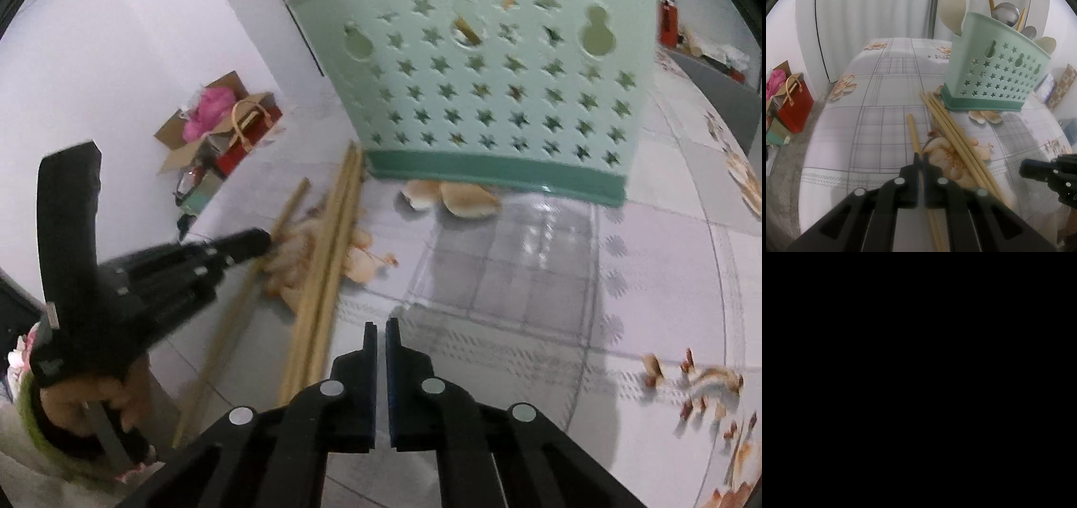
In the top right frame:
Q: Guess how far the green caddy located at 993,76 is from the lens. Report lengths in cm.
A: Roughly 14.8cm from the viewpoint.
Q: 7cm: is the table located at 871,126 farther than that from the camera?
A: yes
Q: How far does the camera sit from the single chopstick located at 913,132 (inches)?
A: It's roughly 6.1in from the lens.
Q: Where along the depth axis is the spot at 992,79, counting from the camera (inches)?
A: That's 6.0in.
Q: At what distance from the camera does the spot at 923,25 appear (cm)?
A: Maybe 79.6cm.
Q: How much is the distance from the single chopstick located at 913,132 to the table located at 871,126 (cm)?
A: That's roughly 5.6cm.
